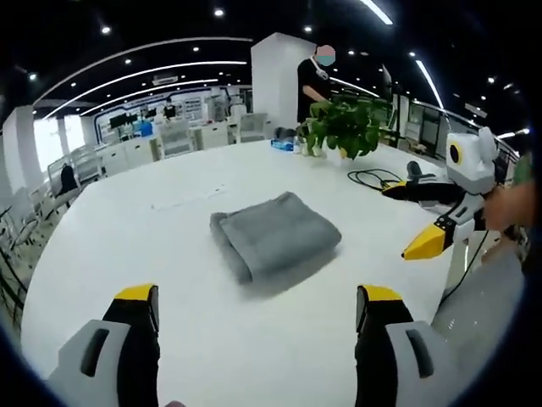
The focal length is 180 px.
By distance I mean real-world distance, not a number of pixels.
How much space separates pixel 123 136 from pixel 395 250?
638.0 centimetres

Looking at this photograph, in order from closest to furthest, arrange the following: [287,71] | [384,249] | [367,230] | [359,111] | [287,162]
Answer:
[384,249]
[367,230]
[359,111]
[287,162]
[287,71]

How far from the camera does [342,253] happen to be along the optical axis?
12.04 inches

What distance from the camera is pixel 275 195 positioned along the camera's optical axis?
0.50 metres

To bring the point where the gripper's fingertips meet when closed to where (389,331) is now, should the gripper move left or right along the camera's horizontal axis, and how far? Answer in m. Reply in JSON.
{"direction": "right", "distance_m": 0.060}

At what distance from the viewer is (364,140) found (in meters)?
0.57

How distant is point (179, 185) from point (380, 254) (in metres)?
0.62

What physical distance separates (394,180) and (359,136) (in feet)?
0.80

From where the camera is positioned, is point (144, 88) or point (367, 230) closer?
point (367, 230)

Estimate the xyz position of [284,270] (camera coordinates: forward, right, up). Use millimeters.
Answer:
(264, 28, -98)

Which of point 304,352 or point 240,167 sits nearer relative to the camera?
point 304,352

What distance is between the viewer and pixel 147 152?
222.3cm

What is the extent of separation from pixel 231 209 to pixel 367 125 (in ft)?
1.99

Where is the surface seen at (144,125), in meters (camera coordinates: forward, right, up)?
(2.686, -2.399, 1.620)

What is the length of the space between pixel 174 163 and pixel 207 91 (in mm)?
5857

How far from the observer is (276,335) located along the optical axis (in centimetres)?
18.3

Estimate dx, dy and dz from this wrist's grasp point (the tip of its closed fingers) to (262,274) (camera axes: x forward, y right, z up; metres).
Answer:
(0.120, -0.002, -0.045)

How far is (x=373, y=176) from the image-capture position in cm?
63.6

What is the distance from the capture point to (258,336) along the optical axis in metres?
0.18

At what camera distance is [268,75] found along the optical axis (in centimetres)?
294.7

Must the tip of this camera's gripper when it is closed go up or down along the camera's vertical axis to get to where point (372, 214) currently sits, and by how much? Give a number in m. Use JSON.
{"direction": "up", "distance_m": 0.032}

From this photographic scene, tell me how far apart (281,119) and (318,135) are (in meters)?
2.69

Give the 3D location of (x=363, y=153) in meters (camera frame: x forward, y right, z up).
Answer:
(0.703, 0.446, 0.245)

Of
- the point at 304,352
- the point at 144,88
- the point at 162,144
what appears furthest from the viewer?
the point at 144,88

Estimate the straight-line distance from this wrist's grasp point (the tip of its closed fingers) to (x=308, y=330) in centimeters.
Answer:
13.8

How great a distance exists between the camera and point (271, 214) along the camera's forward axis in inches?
13.76

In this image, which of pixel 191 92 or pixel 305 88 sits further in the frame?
pixel 191 92
